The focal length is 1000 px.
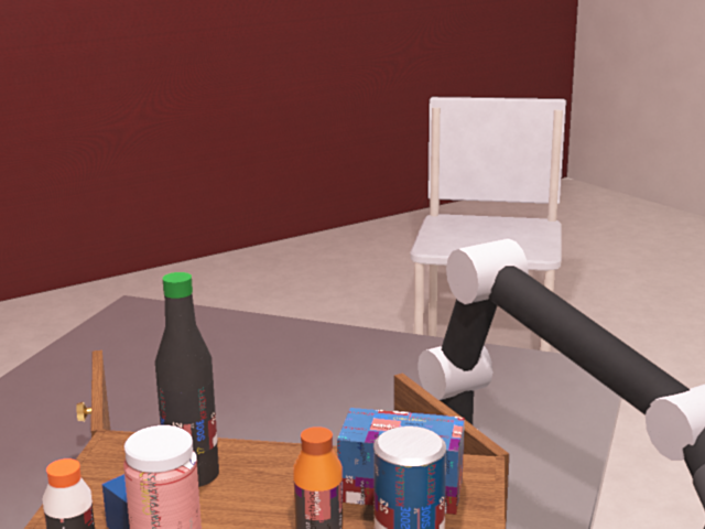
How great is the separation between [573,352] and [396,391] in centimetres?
25.6

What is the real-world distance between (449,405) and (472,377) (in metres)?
0.051

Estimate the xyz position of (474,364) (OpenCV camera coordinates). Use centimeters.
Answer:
(16.2, 13.3, 134.2)

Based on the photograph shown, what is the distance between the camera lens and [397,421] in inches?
41.40

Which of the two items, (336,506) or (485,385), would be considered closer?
(336,506)

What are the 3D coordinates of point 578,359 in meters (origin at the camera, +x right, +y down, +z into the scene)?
(0.263, 0.111, 1.177)

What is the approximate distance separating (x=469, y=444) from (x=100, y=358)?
52.9 centimetres

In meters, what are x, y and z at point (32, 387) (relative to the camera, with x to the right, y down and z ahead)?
(-0.531, 0.204, 1.641)

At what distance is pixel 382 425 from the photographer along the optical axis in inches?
41.06

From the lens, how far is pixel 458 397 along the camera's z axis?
4.469 feet

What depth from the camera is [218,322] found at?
188.9cm

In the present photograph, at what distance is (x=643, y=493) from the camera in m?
2.611

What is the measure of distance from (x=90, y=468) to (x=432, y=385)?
1.573ft

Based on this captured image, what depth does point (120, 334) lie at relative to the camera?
1.840 meters

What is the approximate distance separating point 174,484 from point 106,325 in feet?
3.491

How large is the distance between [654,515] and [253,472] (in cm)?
170.5

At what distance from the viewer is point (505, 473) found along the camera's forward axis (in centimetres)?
114.1

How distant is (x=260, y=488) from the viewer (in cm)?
106.8

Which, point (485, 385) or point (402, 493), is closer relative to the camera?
point (402, 493)

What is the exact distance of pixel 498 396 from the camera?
1601 millimetres
